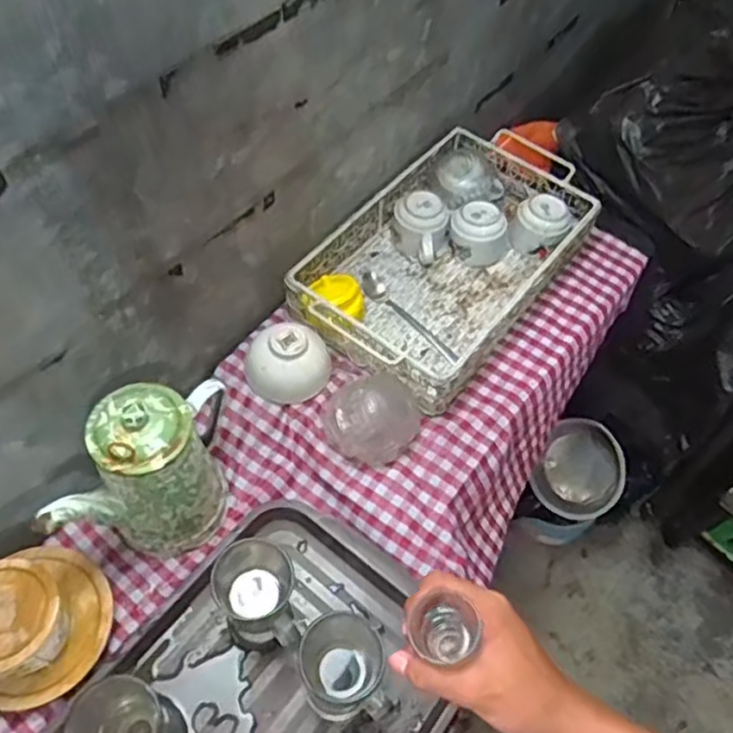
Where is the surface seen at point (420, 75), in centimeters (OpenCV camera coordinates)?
(7.3, -39.7, 90.3)

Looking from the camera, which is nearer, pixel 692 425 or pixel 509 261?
pixel 509 261

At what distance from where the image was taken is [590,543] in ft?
5.306

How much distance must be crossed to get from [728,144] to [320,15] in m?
0.690

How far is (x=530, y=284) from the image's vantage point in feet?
2.861

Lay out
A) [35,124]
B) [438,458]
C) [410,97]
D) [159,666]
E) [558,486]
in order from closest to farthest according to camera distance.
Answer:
[35,124] → [159,666] → [438,458] → [410,97] → [558,486]

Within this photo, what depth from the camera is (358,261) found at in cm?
97.9

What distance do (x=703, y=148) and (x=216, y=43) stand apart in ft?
2.505

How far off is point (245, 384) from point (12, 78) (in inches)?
18.47

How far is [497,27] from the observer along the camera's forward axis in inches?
39.57

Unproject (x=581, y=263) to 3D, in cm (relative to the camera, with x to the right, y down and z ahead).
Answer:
(32.5, -15.6, 100.1)

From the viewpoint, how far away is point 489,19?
973mm

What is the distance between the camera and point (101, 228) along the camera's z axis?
58.5cm

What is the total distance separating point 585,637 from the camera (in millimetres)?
1496

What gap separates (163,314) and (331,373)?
0.792 feet

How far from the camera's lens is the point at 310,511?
2.580 feet

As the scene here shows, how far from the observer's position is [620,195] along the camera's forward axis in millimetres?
1032

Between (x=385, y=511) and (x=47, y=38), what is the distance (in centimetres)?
56.3

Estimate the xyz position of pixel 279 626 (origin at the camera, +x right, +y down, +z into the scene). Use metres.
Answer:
(-0.085, 0.254, 0.646)

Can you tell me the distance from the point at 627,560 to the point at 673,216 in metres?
0.910

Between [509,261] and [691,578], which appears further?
[691,578]

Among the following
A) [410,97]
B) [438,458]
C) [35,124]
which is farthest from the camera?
[410,97]

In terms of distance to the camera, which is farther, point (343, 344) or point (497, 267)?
point (497, 267)
